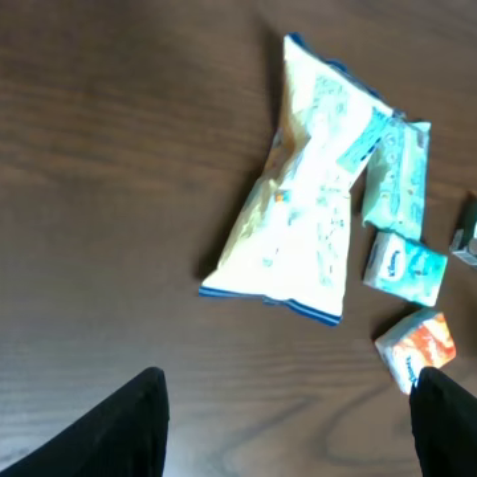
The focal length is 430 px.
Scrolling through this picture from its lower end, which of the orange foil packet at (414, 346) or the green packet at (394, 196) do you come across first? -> the orange foil packet
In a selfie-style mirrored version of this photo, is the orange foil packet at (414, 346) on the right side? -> no
